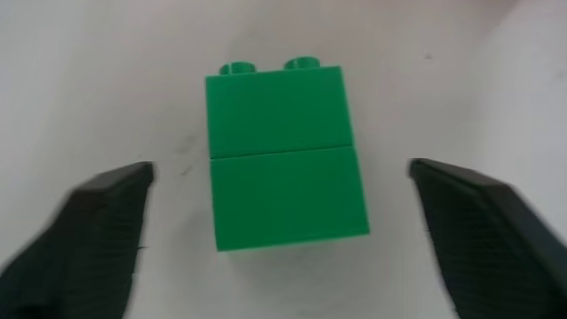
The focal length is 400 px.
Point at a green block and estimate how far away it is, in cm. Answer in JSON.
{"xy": [302, 196], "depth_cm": 9.3}
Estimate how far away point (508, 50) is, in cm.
13.0
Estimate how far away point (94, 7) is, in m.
0.13
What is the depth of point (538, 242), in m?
0.06
